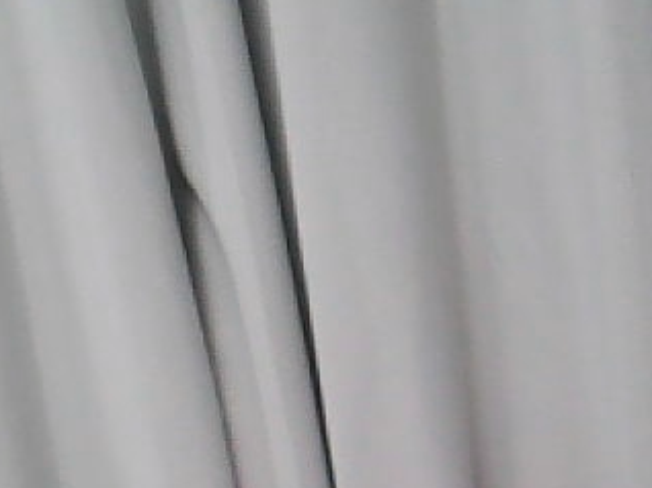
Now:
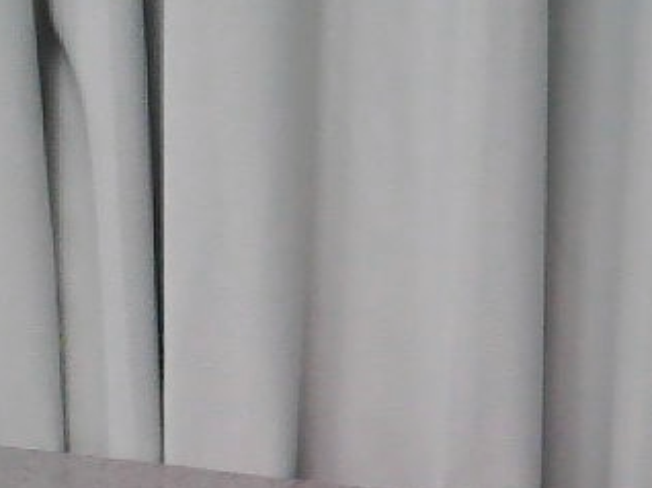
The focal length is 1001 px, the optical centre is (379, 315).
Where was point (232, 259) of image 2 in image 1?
[388, 380]
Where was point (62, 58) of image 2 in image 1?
[197, 205]
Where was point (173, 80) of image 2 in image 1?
[303, 214]
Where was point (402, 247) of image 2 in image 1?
[561, 343]
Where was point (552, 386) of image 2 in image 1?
out of view
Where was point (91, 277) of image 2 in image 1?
[252, 410]
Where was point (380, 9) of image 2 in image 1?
[501, 104]
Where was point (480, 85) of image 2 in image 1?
[621, 172]
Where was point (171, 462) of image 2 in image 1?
out of view
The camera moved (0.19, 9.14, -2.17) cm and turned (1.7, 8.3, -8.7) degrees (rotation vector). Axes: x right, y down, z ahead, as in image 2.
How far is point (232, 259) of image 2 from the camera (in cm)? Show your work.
Same point in image 1: (388, 380)
Lens distortion: small
Corrected for the turn = (388, 380) rotated by (-1.7, -8.3, 8.7) degrees = (230, 400)
Parallax in y = 400 - 259 = 141 px
Pixels from centre = 400 - 315 = 85 px
Depth = (focal length × move down - pixels from centre × move ahead) / parallax = (1001 × 9.14 - 85 × (-2.17)) / 141 = (9149.14 - (-184.45)) / 141 = 9333.59 / 141 = 66.2 cm
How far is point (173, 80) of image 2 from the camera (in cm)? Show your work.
Same point in image 1: (303, 214)
Lens distortion: small
Corrected for the turn = (303, 214) rotated by (-1.7, -8.3, 8.7) degrees = (170, 220)
Parallax in y = 220 - 80 = 140 px
Pixels from centre = 220 - 315 = -95 px
Depth = (focal length × move down - pixels from centre × move ahead) / parallax = (1001 × 9.14 - (-95) × (-2.17)) / 140 = (9149.14 - 206.15) / 140 = 8942.99 / 140 = 63.9 cm
